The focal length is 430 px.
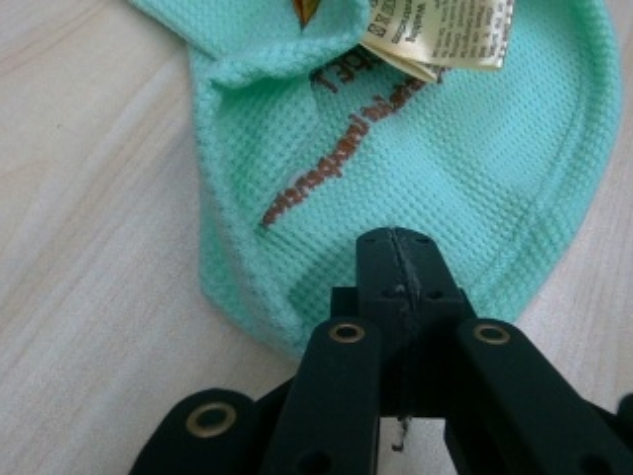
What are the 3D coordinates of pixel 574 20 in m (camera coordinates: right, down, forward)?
(0.088, -0.074, 0.138)

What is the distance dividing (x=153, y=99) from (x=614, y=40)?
0.150m

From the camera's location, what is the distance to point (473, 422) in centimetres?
6.3

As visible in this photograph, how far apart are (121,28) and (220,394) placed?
121mm

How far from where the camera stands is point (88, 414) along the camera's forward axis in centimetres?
10.2

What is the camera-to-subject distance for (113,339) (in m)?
0.107

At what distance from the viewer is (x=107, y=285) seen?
110 millimetres

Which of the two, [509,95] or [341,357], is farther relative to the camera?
[509,95]

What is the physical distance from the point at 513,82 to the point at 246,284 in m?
0.109

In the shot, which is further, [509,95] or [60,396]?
[509,95]

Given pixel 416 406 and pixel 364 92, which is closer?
pixel 416 406

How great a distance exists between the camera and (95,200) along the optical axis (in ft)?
0.384

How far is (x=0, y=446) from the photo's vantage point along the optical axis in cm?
9.9

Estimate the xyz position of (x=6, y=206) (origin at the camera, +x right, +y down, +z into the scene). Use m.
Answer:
(-0.078, -0.008, 0.115)

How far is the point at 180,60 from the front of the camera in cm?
13.2

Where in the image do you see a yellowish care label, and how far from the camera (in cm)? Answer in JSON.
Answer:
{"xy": [444, 34], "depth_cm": 11.1}

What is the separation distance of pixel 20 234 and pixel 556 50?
6.69 inches

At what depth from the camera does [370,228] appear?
0.099 m
